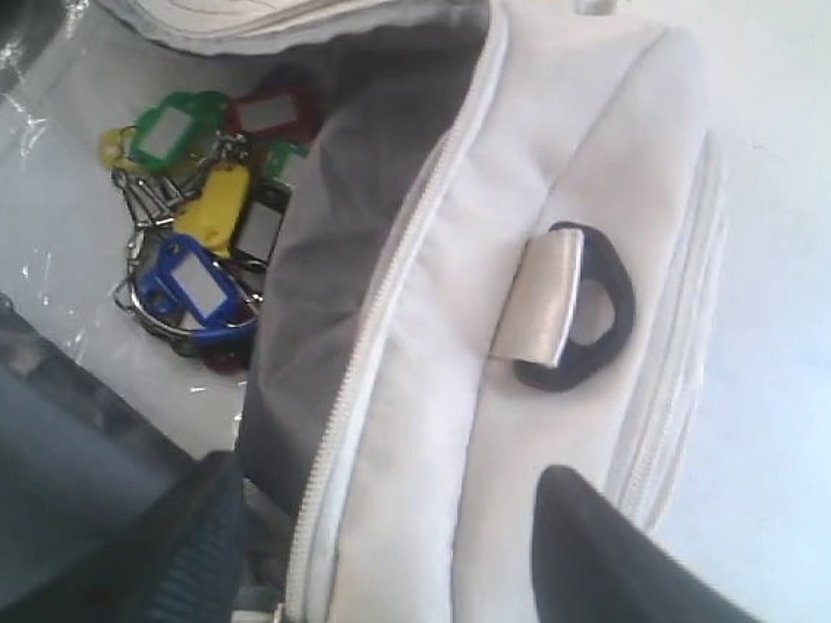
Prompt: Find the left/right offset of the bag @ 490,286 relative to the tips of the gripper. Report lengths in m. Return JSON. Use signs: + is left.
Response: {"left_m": -0.030}

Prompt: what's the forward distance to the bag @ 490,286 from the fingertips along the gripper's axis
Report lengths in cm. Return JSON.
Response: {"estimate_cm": 9.6}

